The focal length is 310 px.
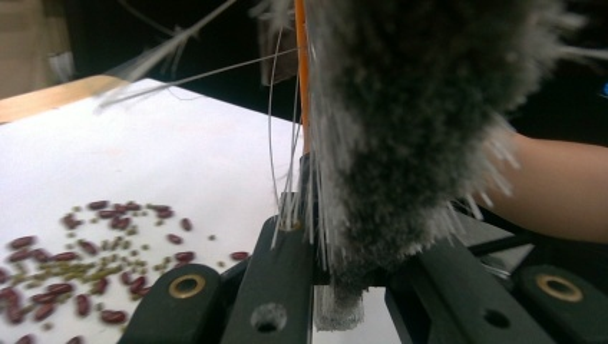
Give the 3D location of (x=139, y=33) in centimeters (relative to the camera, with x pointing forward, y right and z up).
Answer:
(109.6, -58.3, 49.1)

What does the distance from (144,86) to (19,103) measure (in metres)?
0.176

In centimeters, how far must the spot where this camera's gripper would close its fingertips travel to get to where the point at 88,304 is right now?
21.5

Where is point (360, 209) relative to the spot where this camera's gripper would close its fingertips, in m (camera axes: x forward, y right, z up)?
(-0.054, 0.001, -0.005)

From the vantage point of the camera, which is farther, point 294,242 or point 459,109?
point 294,242

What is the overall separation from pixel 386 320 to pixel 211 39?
93.3 cm

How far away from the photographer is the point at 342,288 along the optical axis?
0.079 meters

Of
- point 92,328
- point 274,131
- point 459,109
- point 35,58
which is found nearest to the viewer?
point 459,109

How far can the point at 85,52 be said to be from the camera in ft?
4.128

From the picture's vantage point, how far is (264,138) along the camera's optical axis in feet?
1.606

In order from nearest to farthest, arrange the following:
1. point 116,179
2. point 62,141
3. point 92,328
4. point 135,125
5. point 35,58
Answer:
point 92,328
point 116,179
point 62,141
point 135,125
point 35,58

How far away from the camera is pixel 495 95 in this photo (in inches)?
1.64

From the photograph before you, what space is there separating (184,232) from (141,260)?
45 millimetres

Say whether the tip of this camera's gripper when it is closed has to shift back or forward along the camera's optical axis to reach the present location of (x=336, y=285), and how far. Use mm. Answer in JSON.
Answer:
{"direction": "back", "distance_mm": 33}

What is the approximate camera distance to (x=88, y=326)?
0.208 m

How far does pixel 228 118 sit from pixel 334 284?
481 mm

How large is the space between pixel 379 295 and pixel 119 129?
1.283 ft

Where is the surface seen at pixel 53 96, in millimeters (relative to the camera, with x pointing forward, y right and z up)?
(498, -404, 122)

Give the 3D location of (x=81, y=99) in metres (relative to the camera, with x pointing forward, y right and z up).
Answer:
(0.509, -0.368, 0.120)

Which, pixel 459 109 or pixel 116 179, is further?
pixel 116 179

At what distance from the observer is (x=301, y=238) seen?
7.3 centimetres

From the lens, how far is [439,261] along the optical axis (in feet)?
0.211

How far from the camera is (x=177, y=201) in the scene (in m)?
0.330

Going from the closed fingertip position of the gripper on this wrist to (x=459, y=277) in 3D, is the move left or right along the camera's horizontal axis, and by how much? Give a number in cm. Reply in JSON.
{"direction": "right", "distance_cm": 2.0}

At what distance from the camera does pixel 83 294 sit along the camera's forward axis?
22.2 cm

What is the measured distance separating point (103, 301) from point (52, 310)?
30 mm

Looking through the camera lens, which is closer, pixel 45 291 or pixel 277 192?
pixel 45 291
